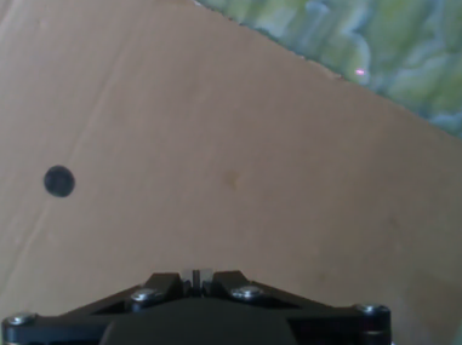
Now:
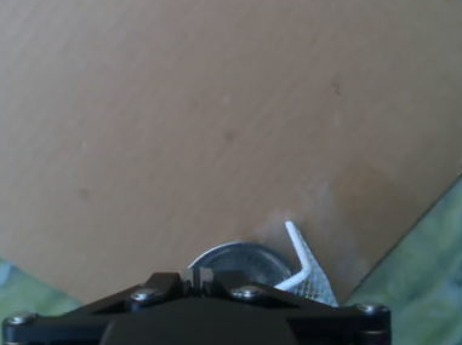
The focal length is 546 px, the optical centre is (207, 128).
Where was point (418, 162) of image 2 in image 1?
[461, 263]
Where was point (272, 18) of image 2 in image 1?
[335, 185]
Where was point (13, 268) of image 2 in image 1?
out of view
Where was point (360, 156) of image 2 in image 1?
[419, 269]
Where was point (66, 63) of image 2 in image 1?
[192, 253]
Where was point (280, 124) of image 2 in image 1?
[356, 259]
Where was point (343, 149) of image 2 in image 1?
[405, 266]
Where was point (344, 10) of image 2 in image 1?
[385, 167]
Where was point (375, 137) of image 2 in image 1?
[426, 252]
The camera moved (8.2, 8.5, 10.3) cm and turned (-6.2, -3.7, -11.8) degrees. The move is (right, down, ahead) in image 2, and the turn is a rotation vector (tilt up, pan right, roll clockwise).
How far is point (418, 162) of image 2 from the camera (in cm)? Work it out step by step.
Same point in image 1: (461, 263)
Lens distortion: small
Corrected for the turn = (461, 263) rotated by (6.2, 3.7, 11.8) degrees = (470, 258)
Disparity in y = 258 - 162 = 96 px
Pixels from centre = 258 - 128 = 130 px
Depth = (focal length · move down - pixels from centre · move ahead) / disparity = (546 · 8.5 - 130 · 10.3) / 96 = (4641 - 1339) / 96 = 3302 / 96 = 34.4 cm
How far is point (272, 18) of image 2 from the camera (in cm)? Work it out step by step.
Same point in image 1: (335, 185)
Lens distortion: small
Corrected for the turn = (335, 185) rotated by (6.2, 3.7, 11.8) degrees = (363, 155)
Disparity in y = 155 - 18 = 137 px
Pixels from centre = 155 - 128 = 27 px
Depth = (focal length · move down - pixels from centre · move ahead) / disparity = (546 · 8.5 - 27 · 10.3) / 137 = (4641 - 278.1) / 137 = 4362.9 / 137 = 31.8 cm
